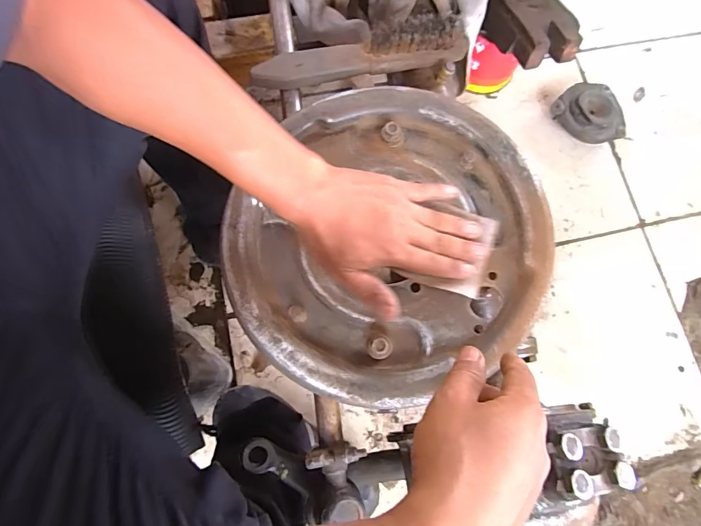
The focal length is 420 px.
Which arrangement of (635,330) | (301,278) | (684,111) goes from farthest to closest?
(684,111)
(635,330)
(301,278)

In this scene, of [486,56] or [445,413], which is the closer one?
[445,413]

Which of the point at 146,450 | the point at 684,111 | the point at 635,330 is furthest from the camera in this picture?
the point at 684,111

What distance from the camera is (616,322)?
0.724 metres

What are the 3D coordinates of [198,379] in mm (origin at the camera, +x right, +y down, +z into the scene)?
(-199, 153, 561)

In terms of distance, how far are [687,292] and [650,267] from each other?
0.258ft

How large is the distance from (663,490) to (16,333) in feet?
2.934

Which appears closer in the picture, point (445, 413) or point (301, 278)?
point (445, 413)

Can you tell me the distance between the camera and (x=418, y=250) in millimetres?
360

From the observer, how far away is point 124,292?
1.676 feet

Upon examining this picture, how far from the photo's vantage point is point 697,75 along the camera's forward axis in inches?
32.39

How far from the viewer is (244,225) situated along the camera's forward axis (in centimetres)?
39.3

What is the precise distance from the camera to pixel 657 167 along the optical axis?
793mm

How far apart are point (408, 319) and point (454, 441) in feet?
0.569

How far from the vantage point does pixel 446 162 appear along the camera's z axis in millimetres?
410

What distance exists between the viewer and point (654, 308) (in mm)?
728

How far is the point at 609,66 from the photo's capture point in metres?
0.841

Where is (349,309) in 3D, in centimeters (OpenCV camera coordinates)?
(0.0, 4.2, 38.0)

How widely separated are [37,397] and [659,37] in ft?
3.884

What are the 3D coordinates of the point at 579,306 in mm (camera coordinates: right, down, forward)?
(414, 78, 732)

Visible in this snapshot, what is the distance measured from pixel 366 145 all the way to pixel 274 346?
0.700ft

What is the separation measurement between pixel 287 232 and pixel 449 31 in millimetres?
267

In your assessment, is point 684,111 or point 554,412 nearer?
point 554,412
